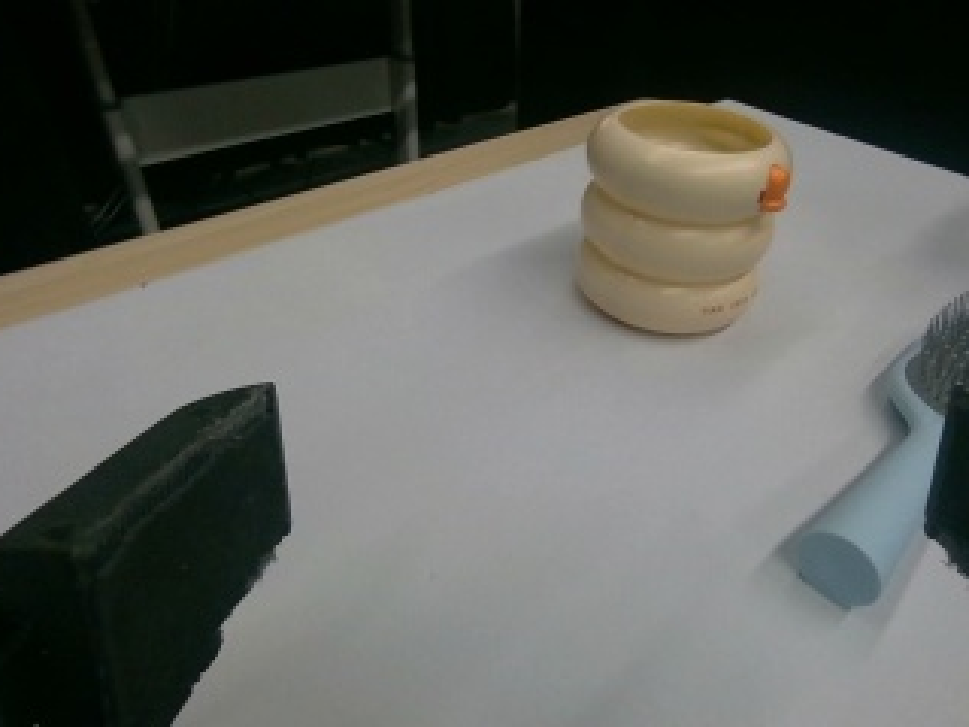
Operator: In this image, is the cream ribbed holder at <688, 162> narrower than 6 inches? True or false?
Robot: True
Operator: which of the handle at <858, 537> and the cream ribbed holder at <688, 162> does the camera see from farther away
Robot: The cream ribbed holder
